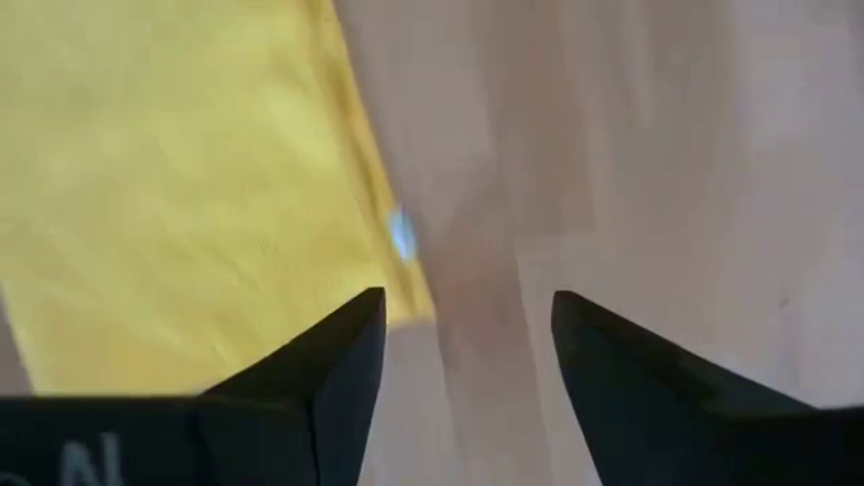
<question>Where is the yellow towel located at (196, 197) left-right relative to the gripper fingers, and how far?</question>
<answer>Left: 13.1 cm</answer>
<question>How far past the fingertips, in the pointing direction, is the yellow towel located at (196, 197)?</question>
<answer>Approximately 12.3 cm</answer>
